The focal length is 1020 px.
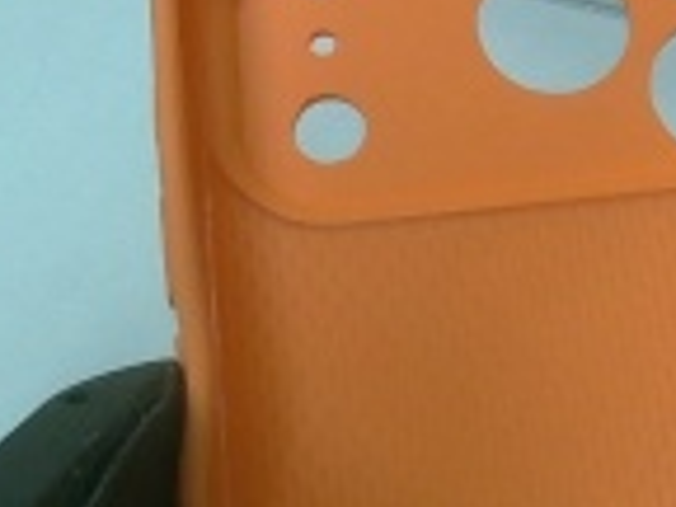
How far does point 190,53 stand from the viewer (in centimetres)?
10.0

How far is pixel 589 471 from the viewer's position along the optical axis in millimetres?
87

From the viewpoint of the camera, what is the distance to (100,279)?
0.26 meters

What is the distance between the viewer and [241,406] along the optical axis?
9.4cm

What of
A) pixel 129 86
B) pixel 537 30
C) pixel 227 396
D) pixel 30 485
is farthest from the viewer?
pixel 129 86

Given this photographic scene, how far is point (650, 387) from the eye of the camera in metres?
0.09

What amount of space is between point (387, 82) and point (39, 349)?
0.544ft

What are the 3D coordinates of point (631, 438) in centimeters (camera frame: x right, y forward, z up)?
(2.6, 8.8, -1.7)

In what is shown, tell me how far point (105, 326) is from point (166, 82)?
0.16 m

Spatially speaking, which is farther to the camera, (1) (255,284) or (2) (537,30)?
(2) (537,30)

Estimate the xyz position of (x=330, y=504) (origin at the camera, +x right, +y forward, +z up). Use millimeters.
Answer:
(0, 90, -22)

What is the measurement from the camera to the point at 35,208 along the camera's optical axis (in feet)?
0.92

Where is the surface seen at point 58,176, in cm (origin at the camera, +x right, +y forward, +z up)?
(-7.3, 28.9, 2.0)

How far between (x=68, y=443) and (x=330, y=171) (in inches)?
1.43

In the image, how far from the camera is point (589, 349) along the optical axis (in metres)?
0.09

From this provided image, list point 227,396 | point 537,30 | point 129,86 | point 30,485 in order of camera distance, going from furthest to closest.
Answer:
point 129,86 → point 537,30 → point 227,396 → point 30,485

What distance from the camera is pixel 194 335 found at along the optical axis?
0.09m

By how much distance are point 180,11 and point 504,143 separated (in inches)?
1.28

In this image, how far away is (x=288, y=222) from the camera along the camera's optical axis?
0.10m

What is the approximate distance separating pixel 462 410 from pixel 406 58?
35 mm

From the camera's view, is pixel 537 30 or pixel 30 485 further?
pixel 537 30

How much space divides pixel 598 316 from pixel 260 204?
0.03 meters
